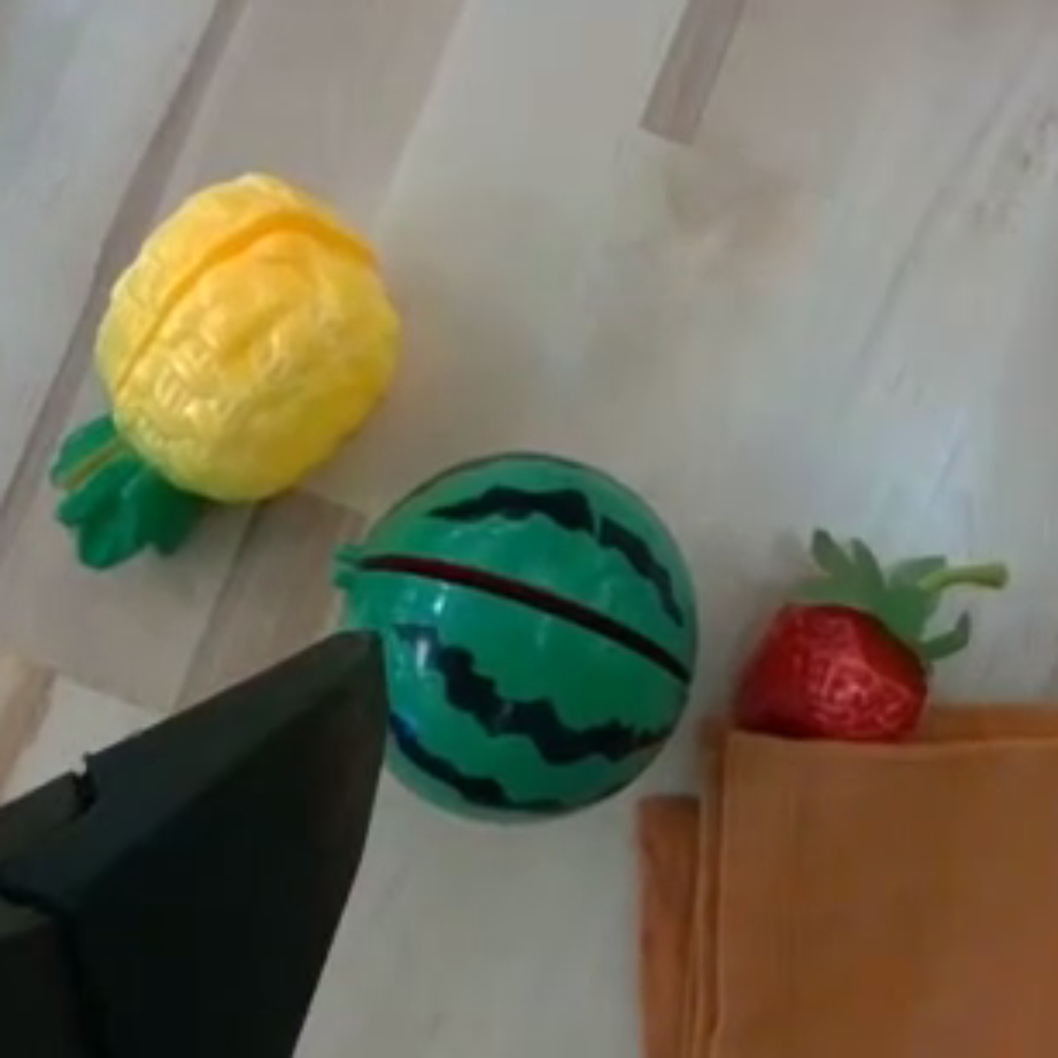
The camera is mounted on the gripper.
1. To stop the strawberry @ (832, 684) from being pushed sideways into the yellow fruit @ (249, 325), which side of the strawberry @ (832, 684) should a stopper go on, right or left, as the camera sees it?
left
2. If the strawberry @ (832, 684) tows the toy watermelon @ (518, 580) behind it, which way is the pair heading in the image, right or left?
right
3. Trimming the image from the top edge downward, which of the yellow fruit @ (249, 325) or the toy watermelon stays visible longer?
the toy watermelon
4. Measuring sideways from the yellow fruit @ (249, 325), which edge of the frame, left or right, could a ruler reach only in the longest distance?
right
